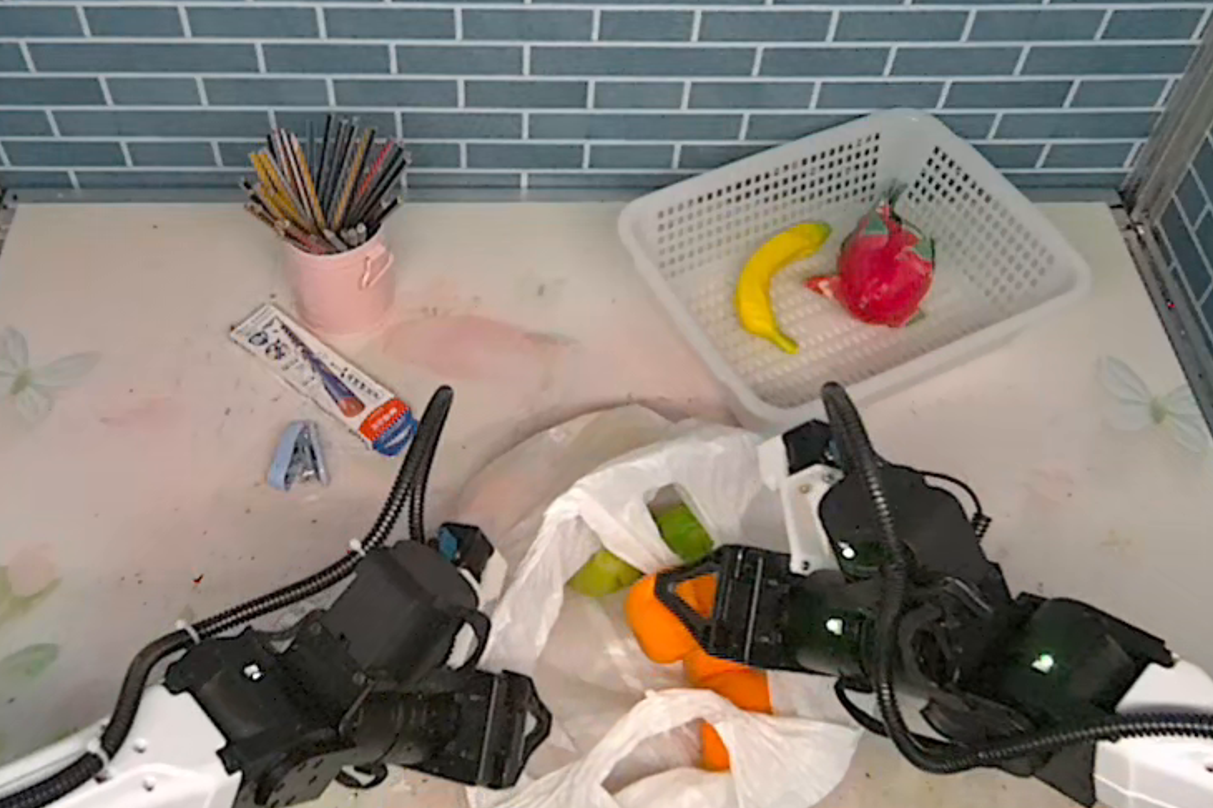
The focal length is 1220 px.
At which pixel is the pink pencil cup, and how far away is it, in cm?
(344, 295), 109.1 cm
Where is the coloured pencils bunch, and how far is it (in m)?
(333, 183), 1.074 m
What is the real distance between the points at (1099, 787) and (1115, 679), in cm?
5.0
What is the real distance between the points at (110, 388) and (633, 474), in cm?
52.2
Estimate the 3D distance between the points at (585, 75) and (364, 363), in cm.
34.4
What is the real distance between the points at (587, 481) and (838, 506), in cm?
21.9
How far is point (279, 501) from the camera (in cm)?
101.0
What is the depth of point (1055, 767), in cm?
56.4
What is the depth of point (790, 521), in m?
0.885
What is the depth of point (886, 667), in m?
0.625
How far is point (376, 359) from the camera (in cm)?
111.2
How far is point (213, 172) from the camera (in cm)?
124.9
